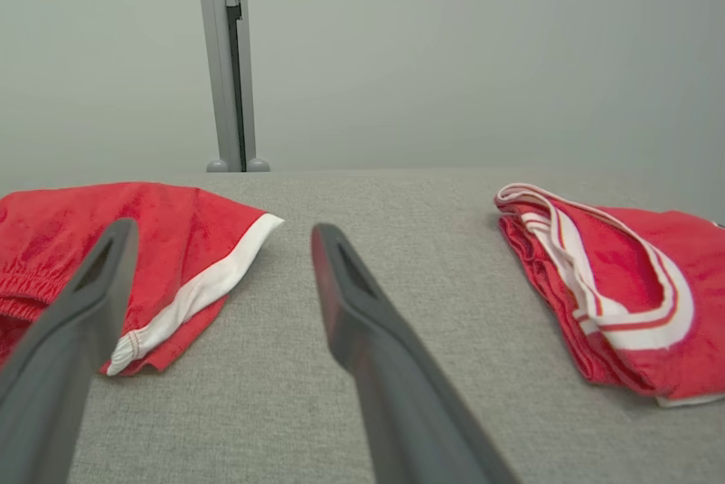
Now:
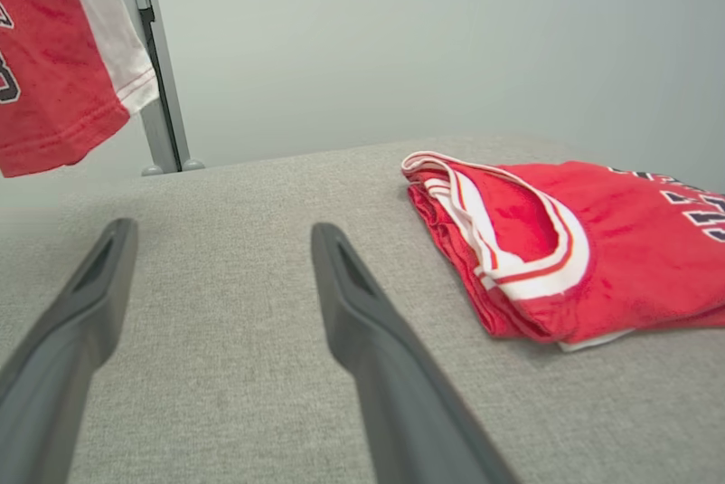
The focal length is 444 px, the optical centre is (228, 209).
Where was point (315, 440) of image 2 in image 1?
hidden
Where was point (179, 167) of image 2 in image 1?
[244, 166]
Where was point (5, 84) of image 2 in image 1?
moved
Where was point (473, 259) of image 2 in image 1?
[571, 300]
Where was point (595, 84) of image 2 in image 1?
[690, 128]
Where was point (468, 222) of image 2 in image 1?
[568, 262]
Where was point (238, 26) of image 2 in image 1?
[323, 32]
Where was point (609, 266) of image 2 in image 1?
[714, 326]
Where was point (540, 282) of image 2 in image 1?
[645, 334]
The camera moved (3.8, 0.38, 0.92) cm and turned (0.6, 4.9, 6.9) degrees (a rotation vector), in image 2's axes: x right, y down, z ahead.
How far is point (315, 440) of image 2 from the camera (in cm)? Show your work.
Same point in image 1: hidden, so can't triangulate
Depth ≈ 19.1 cm
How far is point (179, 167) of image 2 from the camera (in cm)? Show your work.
Same point in image 1: (244, 166)
Lens distortion: small
Corrected for the turn = (244, 166) rotated by (-0.6, -4.9, -6.9) degrees = (201, 171)
Parallax in x = 201 − 179 = 22 px
Pixels from centre = 201 − 228 = -27 px
Depth = (focal length × move right − pixels from centre × move ahead) / parallax = (444 × 3.8 − (-27) × 0.92) / 22 = (1687.2 − (-24.84)) / 22 = 1712.04 / 22 = 77.8 cm
